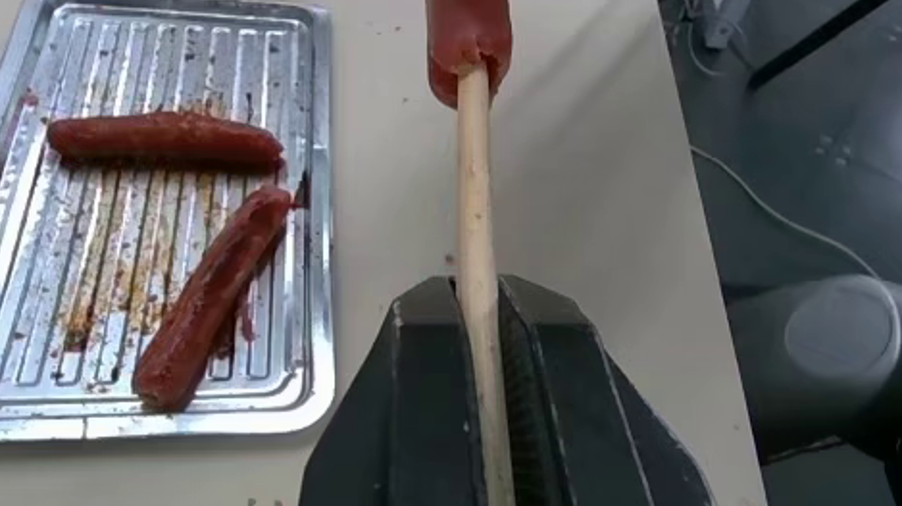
Q1. Does the reddish-brown sausage at [170, 370] measure wider than 3cm across? Yes or no?
A1. no

Q2. how far is it the tray at [58, 264] to the reddish-brown sausage at [170, 370]
In centimeters, please.
A2. 6.7cm

